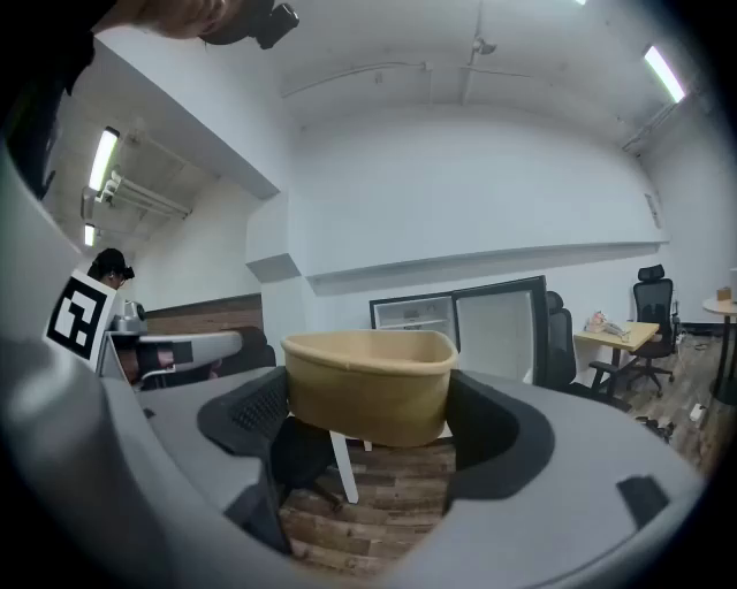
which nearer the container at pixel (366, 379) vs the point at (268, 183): the container at pixel (366, 379)
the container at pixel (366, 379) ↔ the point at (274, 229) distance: 132 cm
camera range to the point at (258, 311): 146 cm
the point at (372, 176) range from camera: 119 cm
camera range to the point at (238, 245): 144 cm
